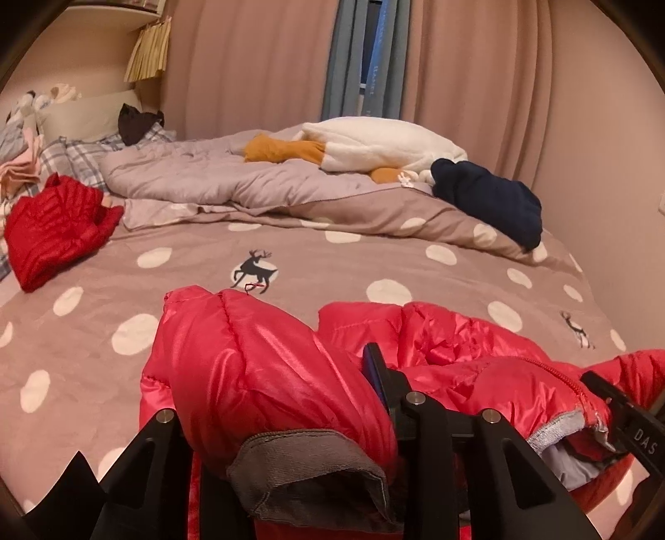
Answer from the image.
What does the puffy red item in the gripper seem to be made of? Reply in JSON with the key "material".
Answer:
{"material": "shiny padded fabric"}
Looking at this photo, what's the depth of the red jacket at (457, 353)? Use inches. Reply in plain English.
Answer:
The red jacket at (457, 353) has a depth from the camera of 7.2 inches.
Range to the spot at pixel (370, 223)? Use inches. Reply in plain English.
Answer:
By my estimate, the spot at pixel (370, 223) is 18.7 inches from the camera.
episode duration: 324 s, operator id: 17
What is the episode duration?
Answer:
The episode duration is 324 s.
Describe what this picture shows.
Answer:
Black gripper jaws hold a shiny red puffy jacket in front of a bed with dotted bedding, where several other bundles of fabric are lying.
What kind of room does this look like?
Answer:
A bedroom
